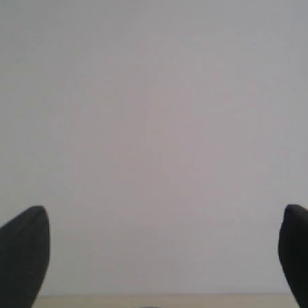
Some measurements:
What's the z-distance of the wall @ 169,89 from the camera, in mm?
About 591 millimeters
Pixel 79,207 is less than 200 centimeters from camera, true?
Yes
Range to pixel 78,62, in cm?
About 59.7 centimeters
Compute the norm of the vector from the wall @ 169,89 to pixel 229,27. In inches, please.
About 5.6 inches
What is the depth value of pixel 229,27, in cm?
About 54.7 centimeters
